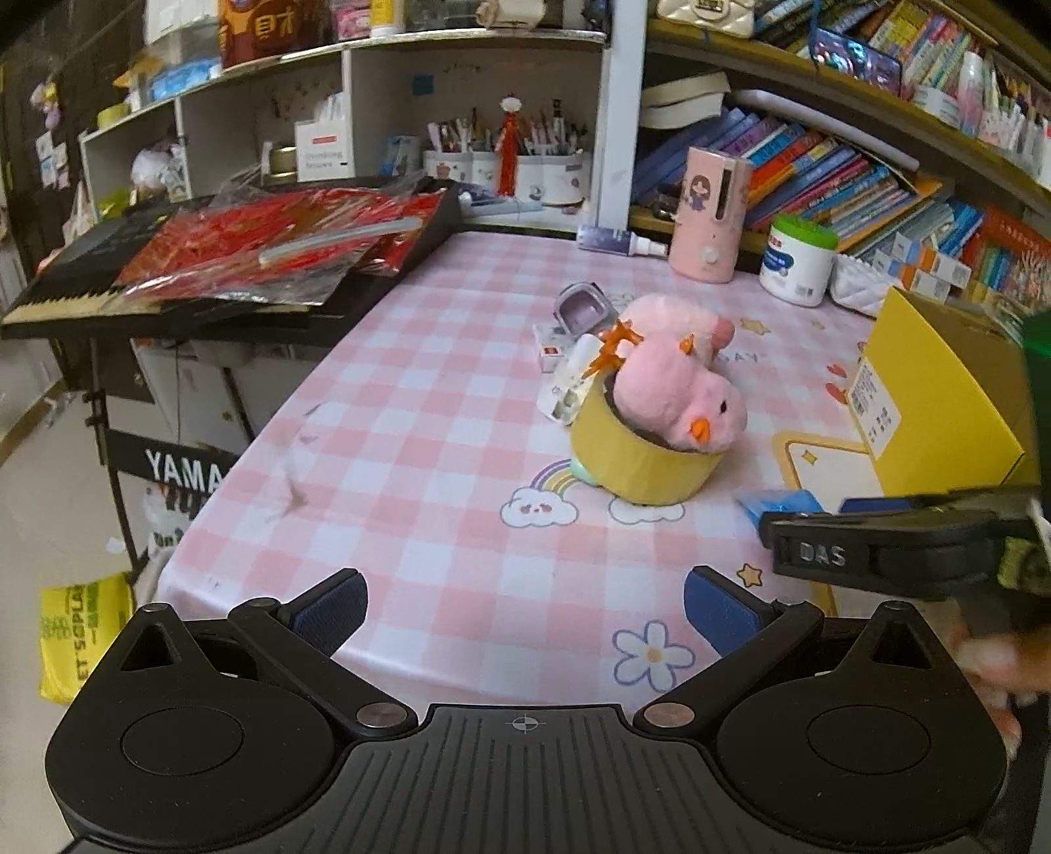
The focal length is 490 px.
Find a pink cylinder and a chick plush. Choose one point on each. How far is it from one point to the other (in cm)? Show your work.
Pink cylinder: pixel (709, 221), depth ~ 51.9 cm
Chick plush: pixel (665, 393), depth ~ 24.7 cm
Difference across the image ~ 29.1 cm
Depth difference = 51.9 - 24.7 = 27.2 cm
Straight-line distance = sqrt(difference across the image**2 + depth difference**2) = sqrt(29.1**2 + 27.2**2) = 39.8 cm
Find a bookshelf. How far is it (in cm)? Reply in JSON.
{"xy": [772, 69], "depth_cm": 48.9}
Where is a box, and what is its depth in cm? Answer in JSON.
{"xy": [319, 140], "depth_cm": 67.5}
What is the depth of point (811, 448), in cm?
33.9
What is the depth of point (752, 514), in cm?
27.9
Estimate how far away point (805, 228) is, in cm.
50.5
